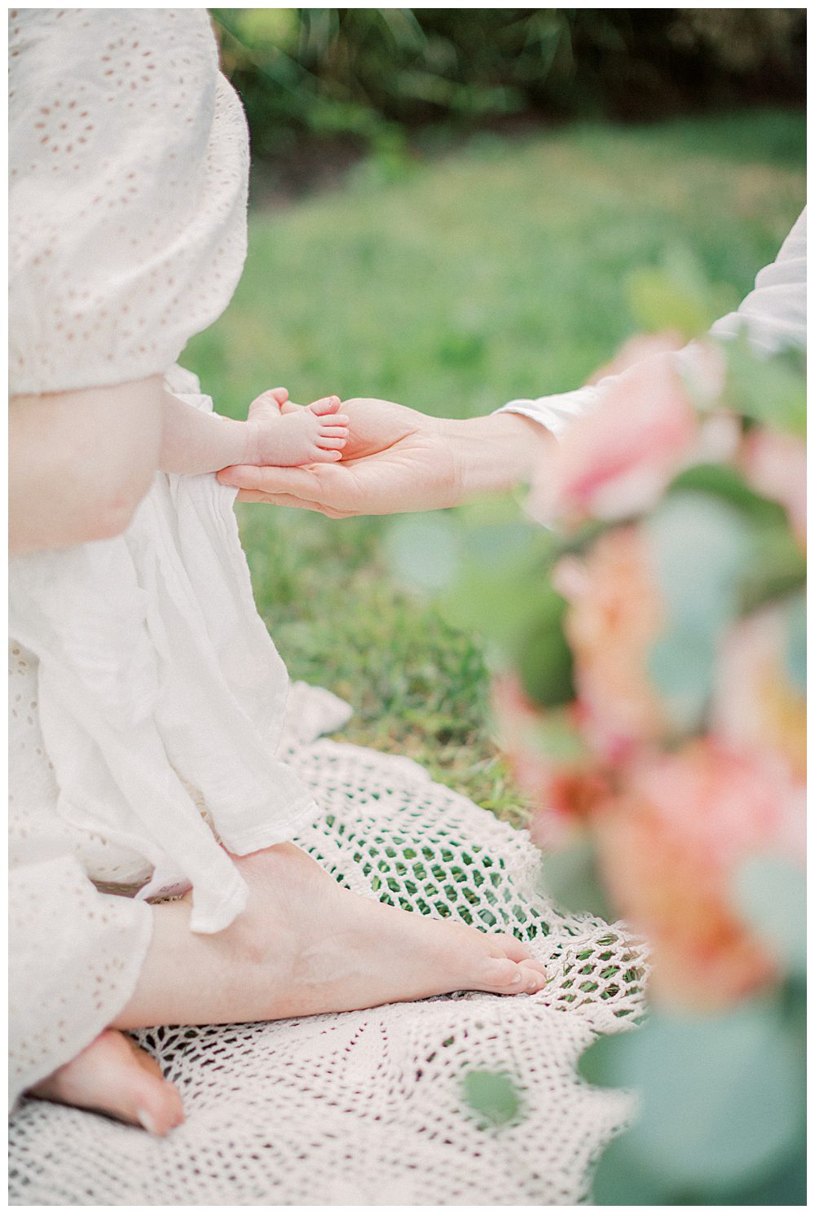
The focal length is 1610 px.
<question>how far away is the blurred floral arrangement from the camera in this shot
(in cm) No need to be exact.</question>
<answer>63 centimetres.</answer>
